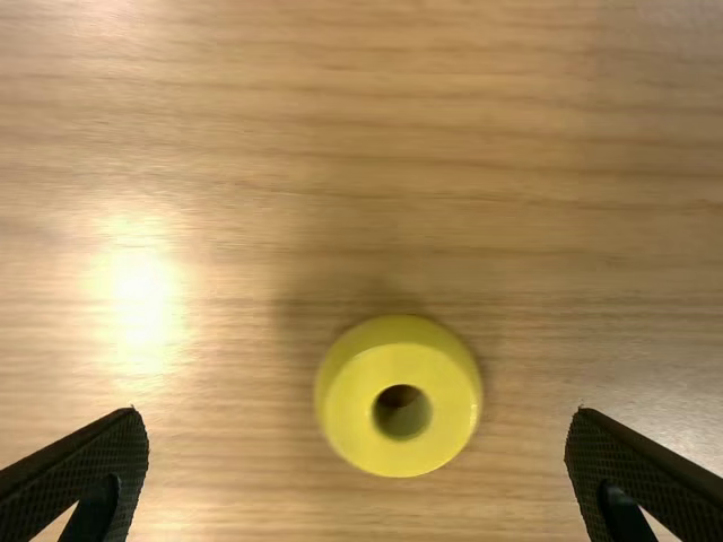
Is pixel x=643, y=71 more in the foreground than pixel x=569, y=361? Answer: yep
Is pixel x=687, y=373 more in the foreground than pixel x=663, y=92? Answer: nope
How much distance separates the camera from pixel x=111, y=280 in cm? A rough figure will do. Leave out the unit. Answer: 14
